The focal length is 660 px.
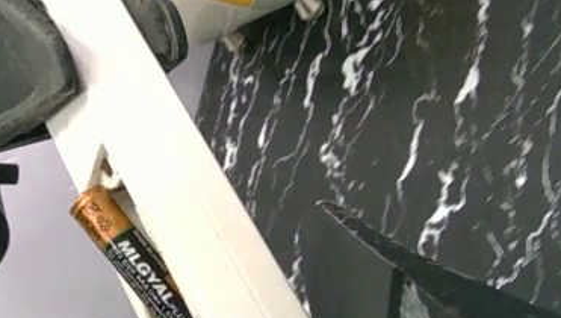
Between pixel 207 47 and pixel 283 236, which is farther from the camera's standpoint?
pixel 207 47

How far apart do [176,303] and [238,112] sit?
612 mm

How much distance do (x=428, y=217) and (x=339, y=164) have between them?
0.352ft

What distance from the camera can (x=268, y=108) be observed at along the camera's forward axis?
0.695 meters

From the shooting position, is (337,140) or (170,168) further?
(337,140)

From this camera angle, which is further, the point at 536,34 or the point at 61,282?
the point at 61,282

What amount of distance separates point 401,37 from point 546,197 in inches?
7.38

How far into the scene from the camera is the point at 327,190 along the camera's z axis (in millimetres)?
600

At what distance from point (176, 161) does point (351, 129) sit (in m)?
0.469

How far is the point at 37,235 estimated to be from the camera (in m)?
0.736

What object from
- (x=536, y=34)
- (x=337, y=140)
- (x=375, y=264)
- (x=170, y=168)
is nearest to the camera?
(x=375, y=264)

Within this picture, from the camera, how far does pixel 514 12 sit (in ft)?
1.617

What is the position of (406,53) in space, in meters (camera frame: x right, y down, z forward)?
(0.099, -0.086, 0.562)

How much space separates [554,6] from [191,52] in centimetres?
45.0

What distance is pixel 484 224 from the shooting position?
47.4 centimetres

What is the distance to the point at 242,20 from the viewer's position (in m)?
0.628

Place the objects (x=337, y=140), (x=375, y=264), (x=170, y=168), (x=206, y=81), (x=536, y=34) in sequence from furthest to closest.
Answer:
(x=206, y=81) → (x=337, y=140) → (x=536, y=34) → (x=170, y=168) → (x=375, y=264)

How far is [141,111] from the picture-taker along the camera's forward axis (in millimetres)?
134

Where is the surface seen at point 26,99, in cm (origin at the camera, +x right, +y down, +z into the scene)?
(-5.7, -1.3, 14.1)

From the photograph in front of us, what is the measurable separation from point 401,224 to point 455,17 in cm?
16.4

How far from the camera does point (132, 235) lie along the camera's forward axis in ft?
0.449

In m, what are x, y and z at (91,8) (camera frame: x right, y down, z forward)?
(-0.043, -0.035, 0.145)

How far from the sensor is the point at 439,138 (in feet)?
1.700
